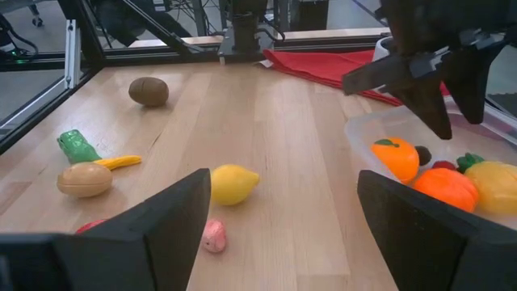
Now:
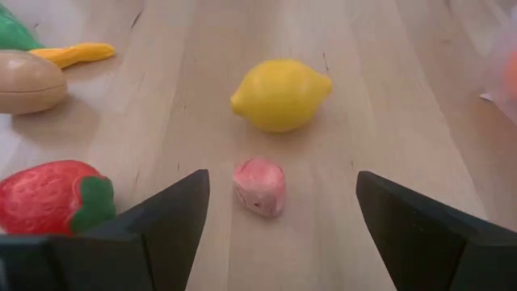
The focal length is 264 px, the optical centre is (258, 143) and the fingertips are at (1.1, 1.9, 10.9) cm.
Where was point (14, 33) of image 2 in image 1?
[87, 152]
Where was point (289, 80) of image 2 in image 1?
[234, 175]
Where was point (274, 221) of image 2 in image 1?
[218, 255]
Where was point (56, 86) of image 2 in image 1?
[107, 181]
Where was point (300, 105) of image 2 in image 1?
[240, 189]
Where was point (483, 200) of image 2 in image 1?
[345, 244]
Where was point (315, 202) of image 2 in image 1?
[245, 245]
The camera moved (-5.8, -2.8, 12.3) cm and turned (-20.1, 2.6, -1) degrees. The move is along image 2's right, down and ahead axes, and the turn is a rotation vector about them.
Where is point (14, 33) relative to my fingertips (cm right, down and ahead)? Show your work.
Same point in image 1: (87, 152)
Lens distortion: small
Without the rotation = (87, 152) rotated by (20.1, -2.6, 1) degrees = (60, 52)
Disparity in x = 60 − 14 = 46 px
Pixels from centre = 60 − 258 = -198 px
Depth = (focal length × move right − pixels from centre × move ahead) / disparity = (264 × (-5.8) − (-198) × 12.3) / 46 = (-1531.2 − (-2435.4)) / 46 = 904.2 / 46 = 19.7 cm
Right of the camera ≈ -18.4 cm
Down from the camera ≈ -8.3 cm
From the fingertips = (right, down, depth) − fingertips = (-18.4, -8.3, 19.7) − (1.1, 1.9, 10.9) = (-19.5, -10.2, 8.8) cm
Would closing now pinch that exact spot? no
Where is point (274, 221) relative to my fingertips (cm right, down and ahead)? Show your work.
Same point in image 1: (218, 255)
Lens distortion: small
Without the rotation = (218, 255) rotated by (20.1, -2.6, 1) degrees = (208, 156)
Disparity in x = 208 − 274 = -66 px
Pixels from centre = 208 − 258 = -50 px
Depth = (focal length × move right − pixels from centre × move ahead) / disparity = (264 × (-5.8) − (-50) × 12.3) / (-66) = (-1531.2 − (-615)) / (-66) = -916.2 / (-66) = 13.9 cm
Right of the camera = (x − centre x) × depth / focal length = (274 − 258) × 13.9 / 264 = 0.8 cm
Down from the camera = (y − centre y) × depth / focal length = (221 − 143) × 13.9 / 264 = 4.1 cm
From the fingertips = (right, down, depth) − fingertips = (0.8, 4.1, 13.9) − (1.1, 1.9, 10.9) = (-0.3, 2.2, 3.0) cm
Would closing now pinch that exact spot? no
